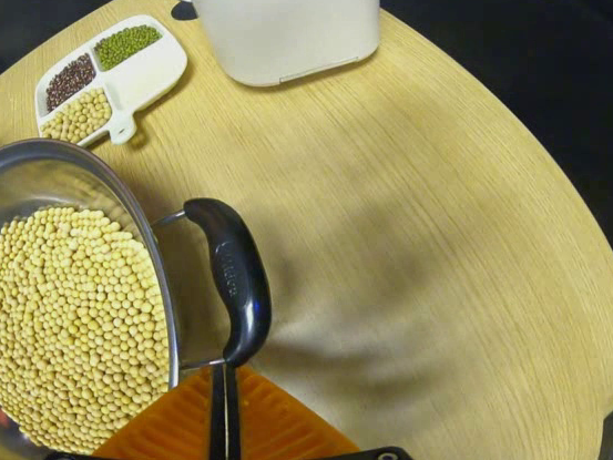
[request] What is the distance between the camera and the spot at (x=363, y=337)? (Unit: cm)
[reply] About 19.3 centimeters.
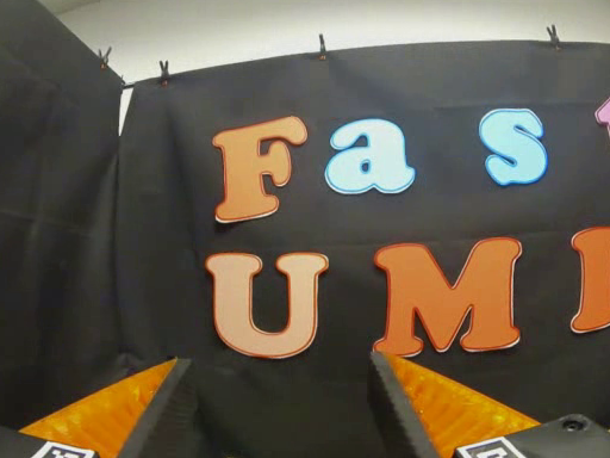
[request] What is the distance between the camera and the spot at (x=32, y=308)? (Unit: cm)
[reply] About 64.5 centimeters.
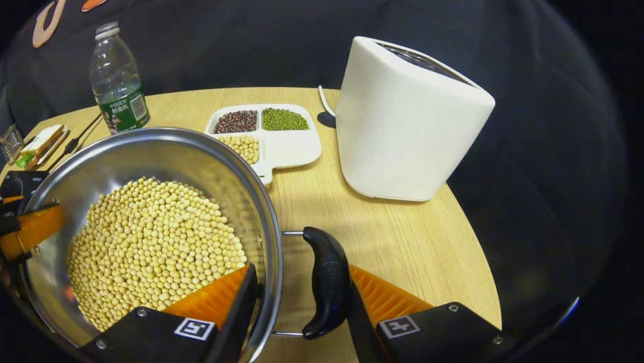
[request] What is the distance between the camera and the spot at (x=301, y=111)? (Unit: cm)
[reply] About 37.0 centimeters.
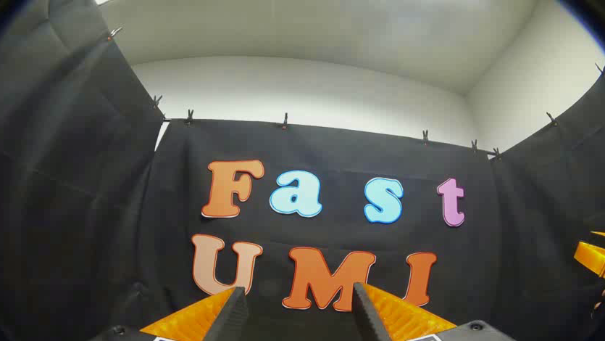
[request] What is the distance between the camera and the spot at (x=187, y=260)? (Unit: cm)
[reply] About 84.5 centimeters.
